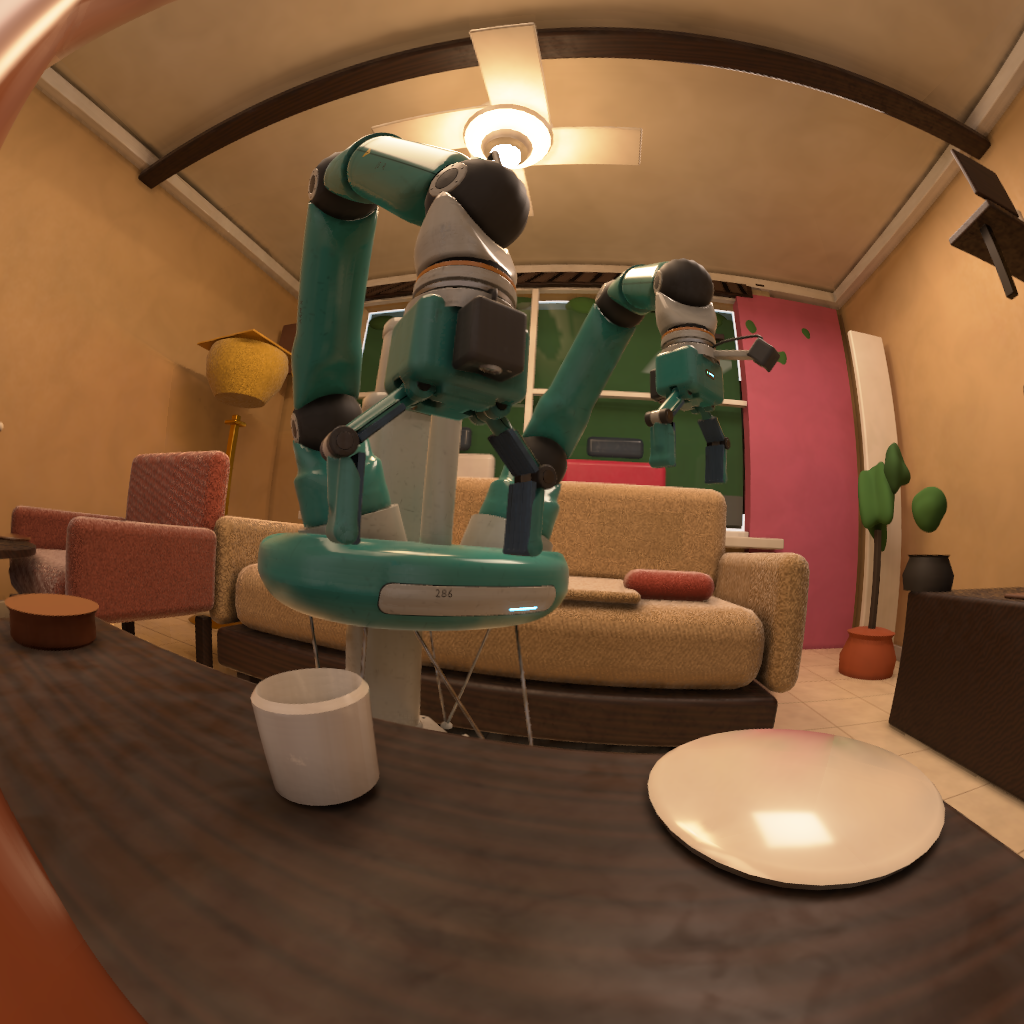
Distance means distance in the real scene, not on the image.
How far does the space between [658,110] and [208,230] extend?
125.63 inches

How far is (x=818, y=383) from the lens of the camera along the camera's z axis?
2814 mm

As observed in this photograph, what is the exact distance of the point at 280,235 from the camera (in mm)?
2780

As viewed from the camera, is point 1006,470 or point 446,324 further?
point 1006,470

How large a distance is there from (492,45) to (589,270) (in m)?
2.285

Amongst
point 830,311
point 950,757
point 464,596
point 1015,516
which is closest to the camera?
point 464,596

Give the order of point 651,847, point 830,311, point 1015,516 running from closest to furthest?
point 651,847, point 1015,516, point 830,311

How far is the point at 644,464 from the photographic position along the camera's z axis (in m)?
3.151

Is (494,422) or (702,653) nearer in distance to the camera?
(494,422)

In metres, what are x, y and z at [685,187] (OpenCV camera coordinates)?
(1.114, -2.084, 2.172)

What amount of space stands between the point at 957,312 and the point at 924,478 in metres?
1.079

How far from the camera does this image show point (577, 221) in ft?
8.867

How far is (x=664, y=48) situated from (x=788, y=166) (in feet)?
3.924

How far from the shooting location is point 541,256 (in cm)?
318.6

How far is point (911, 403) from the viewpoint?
2.069 meters

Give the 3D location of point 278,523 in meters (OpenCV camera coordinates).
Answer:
(-1.102, 0.054, 1.902)

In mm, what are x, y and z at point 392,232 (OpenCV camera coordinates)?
(-927, -2168, 2895)

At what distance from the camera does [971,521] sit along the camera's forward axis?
1.514 metres

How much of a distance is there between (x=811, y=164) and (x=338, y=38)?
2689 millimetres

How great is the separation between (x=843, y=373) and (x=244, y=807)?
159.58 inches

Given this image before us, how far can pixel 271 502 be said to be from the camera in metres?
3.625

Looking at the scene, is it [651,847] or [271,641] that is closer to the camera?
[651,847]

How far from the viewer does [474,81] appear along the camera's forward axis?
1.524m
